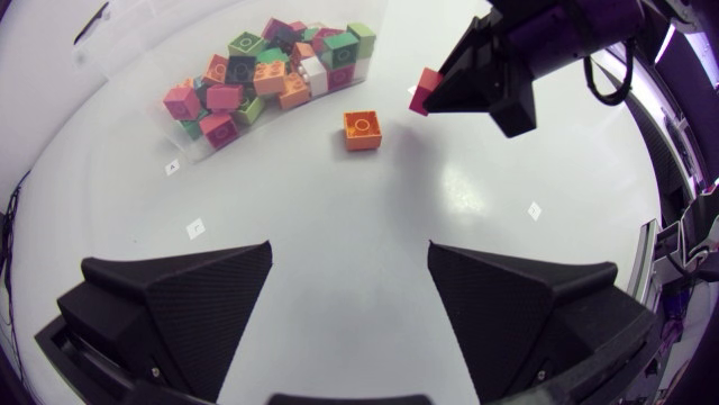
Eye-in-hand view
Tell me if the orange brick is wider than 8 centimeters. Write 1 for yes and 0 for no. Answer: 0
